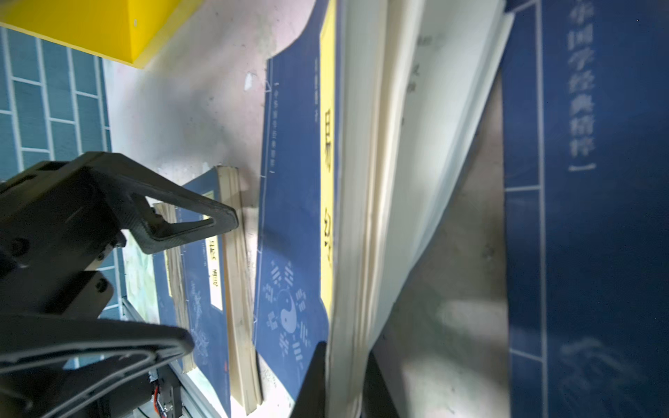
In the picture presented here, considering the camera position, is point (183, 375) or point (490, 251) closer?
point (490, 251)

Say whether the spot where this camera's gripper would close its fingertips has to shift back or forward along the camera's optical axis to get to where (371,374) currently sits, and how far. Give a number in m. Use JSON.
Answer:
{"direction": "back", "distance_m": 0.020}

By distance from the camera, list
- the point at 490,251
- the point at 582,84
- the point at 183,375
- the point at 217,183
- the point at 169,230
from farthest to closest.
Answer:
1. the point at 183,375
2. the point at 217,183
3. the point at 169,230
4. the point at 490,251
5. the point at 582,84

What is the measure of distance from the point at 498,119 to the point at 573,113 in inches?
0.79

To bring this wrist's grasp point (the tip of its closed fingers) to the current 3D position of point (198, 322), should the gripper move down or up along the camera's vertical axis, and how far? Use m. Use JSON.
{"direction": "down", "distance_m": 0.050}

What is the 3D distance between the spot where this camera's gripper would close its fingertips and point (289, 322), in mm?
66

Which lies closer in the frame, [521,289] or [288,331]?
[521,289]

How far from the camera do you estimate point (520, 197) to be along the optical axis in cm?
7.1

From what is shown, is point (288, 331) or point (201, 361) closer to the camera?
point (288, 331)

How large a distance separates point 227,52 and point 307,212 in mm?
149

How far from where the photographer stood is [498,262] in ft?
0.272

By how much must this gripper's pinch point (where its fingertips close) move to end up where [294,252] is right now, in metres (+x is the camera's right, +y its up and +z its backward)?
(-0.027, 0.031, -0.051)

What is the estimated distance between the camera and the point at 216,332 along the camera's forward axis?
204mm

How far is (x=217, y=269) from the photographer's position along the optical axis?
0.192 meters

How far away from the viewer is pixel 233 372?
0.595 ft

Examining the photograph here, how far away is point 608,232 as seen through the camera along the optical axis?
0.196 ft

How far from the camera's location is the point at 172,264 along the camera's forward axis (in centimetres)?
26.8

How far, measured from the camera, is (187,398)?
0.319 meters

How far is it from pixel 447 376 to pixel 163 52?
391mm

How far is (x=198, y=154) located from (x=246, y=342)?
0.175 m

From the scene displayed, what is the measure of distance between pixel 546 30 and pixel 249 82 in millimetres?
168

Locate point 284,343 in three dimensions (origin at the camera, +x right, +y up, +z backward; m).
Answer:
(-0.036, -0.077, -0.156)

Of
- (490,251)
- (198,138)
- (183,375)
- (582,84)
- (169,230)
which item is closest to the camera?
(582,84)

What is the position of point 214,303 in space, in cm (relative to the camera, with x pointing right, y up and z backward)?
(-10.8, -6.8, -20.2)

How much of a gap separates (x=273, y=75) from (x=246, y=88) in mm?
35

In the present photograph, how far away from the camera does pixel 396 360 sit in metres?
0.111

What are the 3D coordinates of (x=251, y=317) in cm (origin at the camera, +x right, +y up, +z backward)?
(-7.1, -7.5, -18.9)
